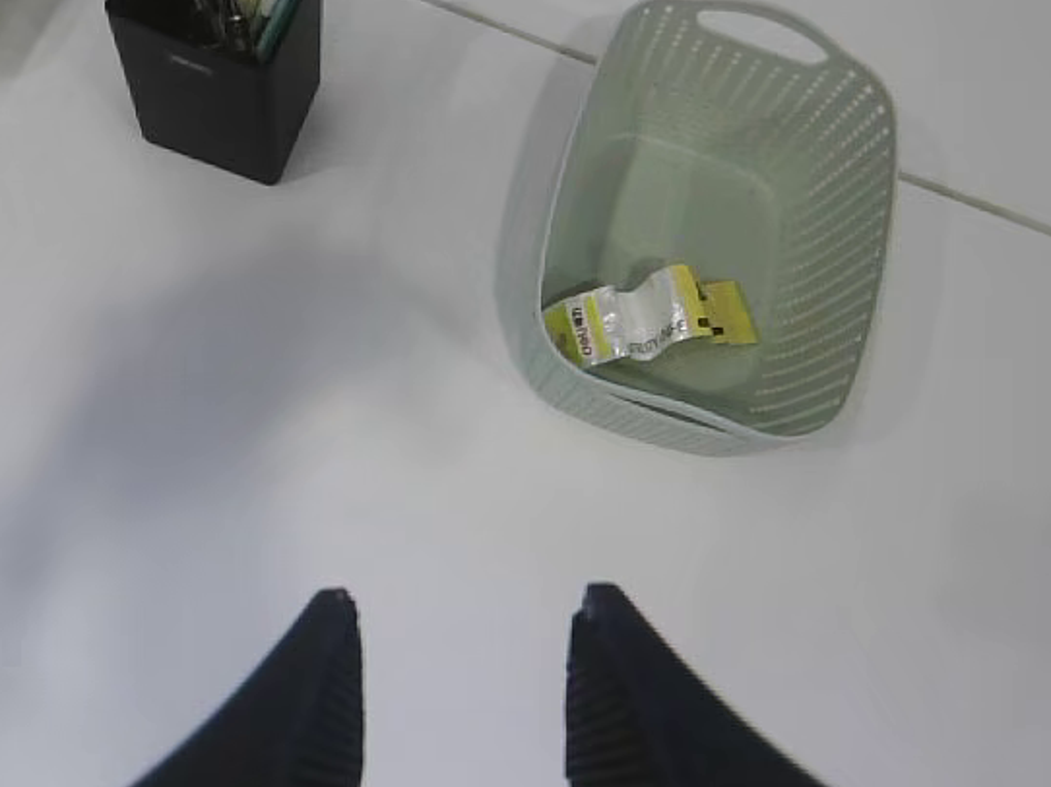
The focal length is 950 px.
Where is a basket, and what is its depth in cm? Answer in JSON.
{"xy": [732, 159], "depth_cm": 54.3}
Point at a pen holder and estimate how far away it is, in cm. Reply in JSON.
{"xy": [220, 107], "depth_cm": 44.7}
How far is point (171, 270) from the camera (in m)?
0.487
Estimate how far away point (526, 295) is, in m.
0.510
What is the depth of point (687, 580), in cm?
48.0
